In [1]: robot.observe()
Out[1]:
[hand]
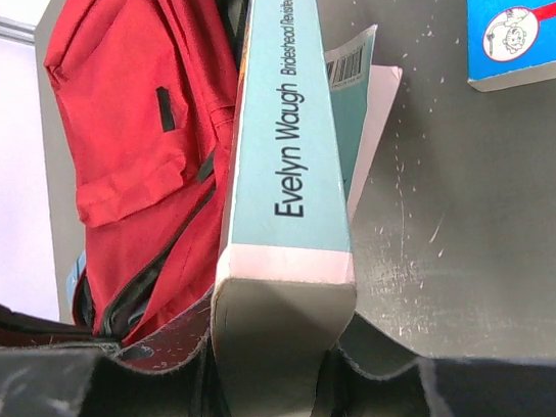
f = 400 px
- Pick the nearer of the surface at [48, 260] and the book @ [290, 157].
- The book @ [290, 157]
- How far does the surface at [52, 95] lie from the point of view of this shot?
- About 743 mm
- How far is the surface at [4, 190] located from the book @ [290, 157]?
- About 839 mm
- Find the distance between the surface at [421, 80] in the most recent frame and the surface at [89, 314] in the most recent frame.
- About 448 mm
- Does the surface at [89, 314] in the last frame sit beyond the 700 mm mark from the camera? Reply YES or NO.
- NO
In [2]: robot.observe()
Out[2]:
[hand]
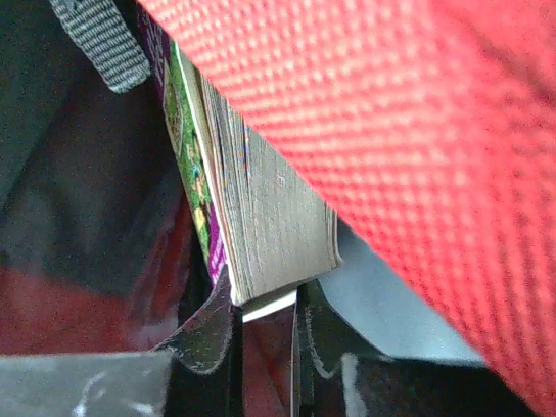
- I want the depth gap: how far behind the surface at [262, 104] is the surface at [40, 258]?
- About 169 mm
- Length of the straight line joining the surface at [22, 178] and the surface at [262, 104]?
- About 216 mm
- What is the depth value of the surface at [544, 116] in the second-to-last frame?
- About 187 mm
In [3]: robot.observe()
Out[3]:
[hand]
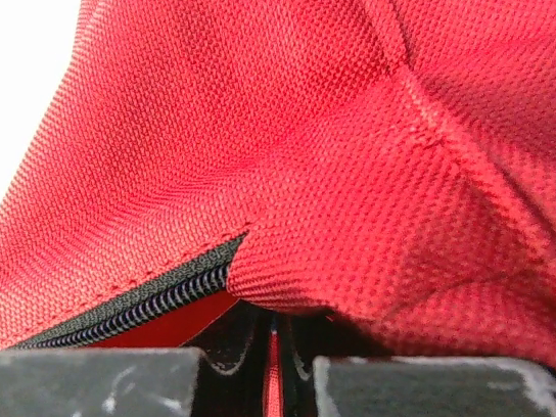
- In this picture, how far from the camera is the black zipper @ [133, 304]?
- About 99 mm
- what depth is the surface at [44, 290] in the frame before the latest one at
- About 240 mm
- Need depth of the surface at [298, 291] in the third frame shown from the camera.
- About 82 mm
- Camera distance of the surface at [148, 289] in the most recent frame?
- About 97 mm
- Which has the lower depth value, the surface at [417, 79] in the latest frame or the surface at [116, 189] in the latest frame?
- The surface at [417, 79] in the latest frame
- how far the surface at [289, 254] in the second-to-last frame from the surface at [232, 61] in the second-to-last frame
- About 63 mm
